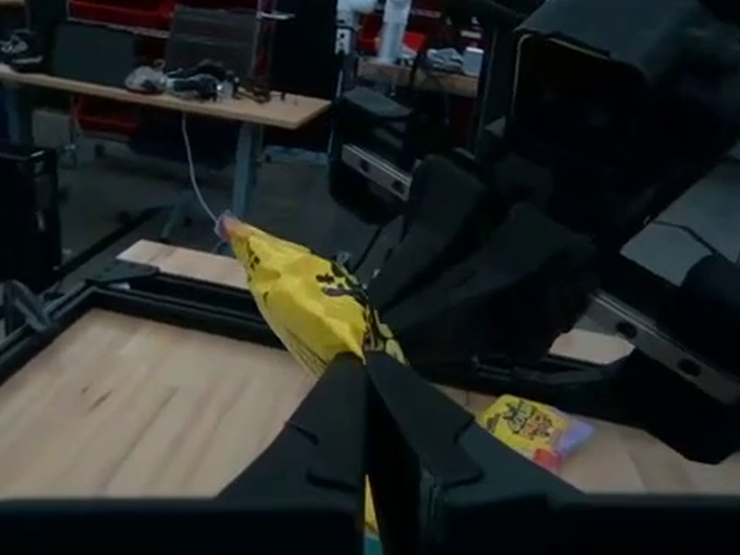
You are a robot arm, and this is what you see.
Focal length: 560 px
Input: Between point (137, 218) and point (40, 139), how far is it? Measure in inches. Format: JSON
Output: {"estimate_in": 43.6}
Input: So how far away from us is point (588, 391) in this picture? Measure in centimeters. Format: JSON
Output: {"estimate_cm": 53.5}
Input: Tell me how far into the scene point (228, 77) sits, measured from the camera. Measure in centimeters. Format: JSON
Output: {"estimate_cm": 241.3}
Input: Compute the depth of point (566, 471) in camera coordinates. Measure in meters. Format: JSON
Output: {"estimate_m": 0.467}
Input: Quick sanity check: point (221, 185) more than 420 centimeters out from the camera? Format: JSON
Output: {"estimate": false}
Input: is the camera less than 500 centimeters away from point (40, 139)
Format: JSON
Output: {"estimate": true}
